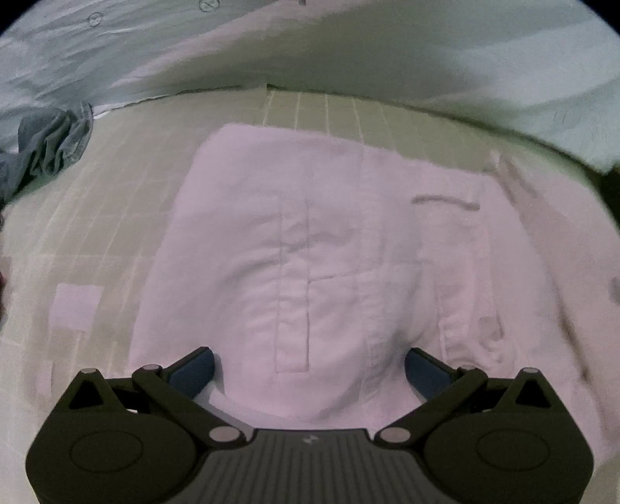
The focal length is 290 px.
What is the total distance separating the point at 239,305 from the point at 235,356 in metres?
0.027

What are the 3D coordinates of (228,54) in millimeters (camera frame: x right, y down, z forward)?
(-104, -308, 298)

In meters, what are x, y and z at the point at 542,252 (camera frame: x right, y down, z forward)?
(0.245, -0.027, 0.221)

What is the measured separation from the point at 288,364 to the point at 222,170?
0.403 ft

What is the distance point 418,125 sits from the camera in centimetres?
31.3

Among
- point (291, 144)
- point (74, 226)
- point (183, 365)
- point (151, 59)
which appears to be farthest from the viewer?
point (151, 59)

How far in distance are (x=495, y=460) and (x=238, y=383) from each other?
0.111 meters

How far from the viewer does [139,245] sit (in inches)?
8.05

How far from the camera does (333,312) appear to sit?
141 mm

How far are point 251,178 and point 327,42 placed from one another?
10.89 inches

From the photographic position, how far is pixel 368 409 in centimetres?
12.7

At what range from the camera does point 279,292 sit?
5.70 inches

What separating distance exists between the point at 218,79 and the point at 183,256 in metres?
0.338

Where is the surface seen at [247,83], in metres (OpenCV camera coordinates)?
(-0.081, -0.281, 0.341)

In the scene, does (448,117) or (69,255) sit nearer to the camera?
(69,255)

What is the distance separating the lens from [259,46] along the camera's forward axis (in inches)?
11.35

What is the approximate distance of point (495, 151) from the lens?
30.5 cm

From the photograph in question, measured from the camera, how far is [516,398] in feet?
0.211

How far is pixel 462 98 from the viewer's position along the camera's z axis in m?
0.321

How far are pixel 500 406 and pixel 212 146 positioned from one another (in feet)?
0.703

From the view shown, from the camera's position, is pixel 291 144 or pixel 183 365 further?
pixel 291 144

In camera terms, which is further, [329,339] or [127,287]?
[127,287]

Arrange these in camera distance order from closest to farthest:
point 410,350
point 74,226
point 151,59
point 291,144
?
1. point 410,350
2. point 291,144
3. point 74,226
4. point 151,59
